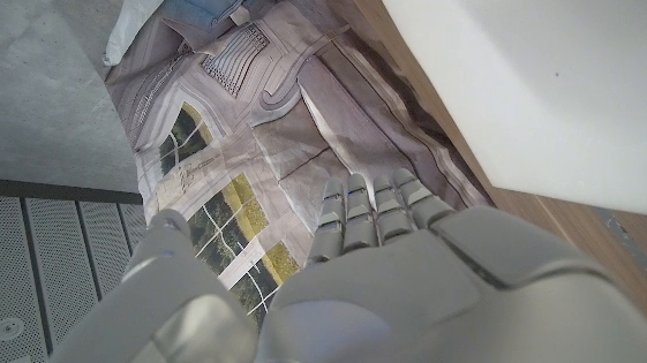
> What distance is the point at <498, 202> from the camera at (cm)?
46
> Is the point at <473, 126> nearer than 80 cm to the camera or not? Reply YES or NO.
YES
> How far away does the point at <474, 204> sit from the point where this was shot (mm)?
539
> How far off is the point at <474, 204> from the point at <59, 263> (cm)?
163
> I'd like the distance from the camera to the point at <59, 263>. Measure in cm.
115
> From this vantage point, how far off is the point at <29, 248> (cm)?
110
